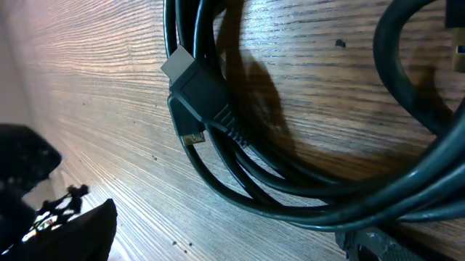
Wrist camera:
Projected onto the approach axis, the distance from the fingertips to the flat plug near (197, 98) comes to 1.0 inches.
Centering the tool tip on the flat plug near (197, 98) calls for a sideways translation of 0.6 inches to the left.
To point straight at the flat plug near (197, 98), the robot's hand shifts in its camera picture up.
